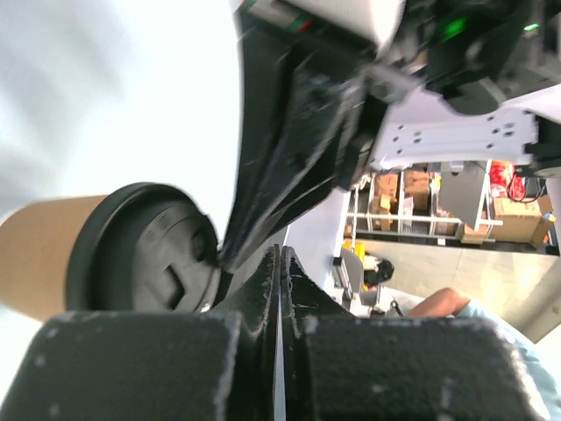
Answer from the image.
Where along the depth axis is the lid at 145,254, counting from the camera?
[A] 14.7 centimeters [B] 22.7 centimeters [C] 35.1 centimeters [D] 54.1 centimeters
[A]
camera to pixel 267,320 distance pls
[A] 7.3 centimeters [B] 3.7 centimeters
[A]
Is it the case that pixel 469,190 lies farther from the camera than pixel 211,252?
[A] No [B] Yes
[B]
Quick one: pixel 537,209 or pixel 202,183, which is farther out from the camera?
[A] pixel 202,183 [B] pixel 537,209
[B]
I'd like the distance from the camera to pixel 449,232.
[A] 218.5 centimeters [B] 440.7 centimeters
[B]
